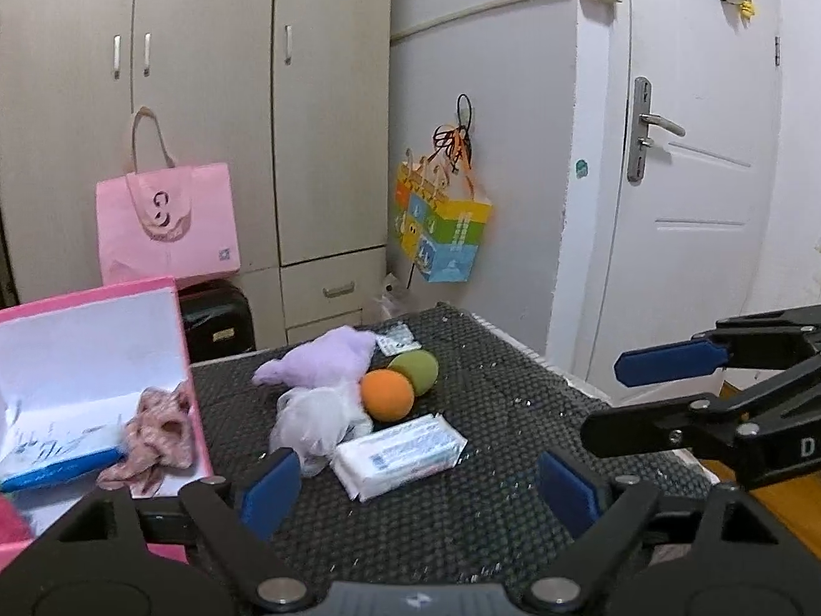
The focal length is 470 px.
(1) Tell me: the black mat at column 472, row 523 or the purple plush, which is nearer the camera?
Solution: The black mat.
(2) nearer the camera? the small sachet or the colourful bag
Solution: The small sachet.
(3) For my depth test, please say which of the wardrobe and the green egg sponge is the farther object.
Solution: The wardrobe.
(4) Between the orange ball and the tissue pack at column 401, row 455, which is at greater depth?
Solution: The orange ball.
(5) Depth estimate for the blue-white pack at column 57, row 461, please. A rough figure will do. Write numbers in words.
Solution: Two hundred forty-eight millimetres.
(6) Is the floral cloth farther from the camera than the white door, or is it the other way around?
Solution: The white door.
